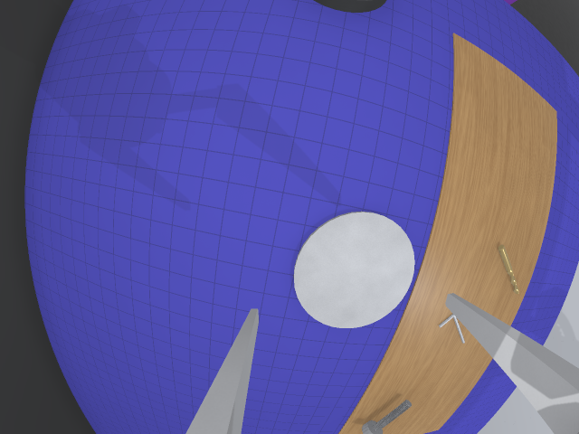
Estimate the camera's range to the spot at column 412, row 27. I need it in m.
about 0.156 m
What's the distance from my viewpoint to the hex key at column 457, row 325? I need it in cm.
about 20.3 cm
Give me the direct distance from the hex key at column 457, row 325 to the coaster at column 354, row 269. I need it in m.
about 0.150 m
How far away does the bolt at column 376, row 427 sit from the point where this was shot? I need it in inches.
about 8.4 in
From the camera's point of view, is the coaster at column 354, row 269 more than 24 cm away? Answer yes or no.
no
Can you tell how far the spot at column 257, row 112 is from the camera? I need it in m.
about 0.170 m
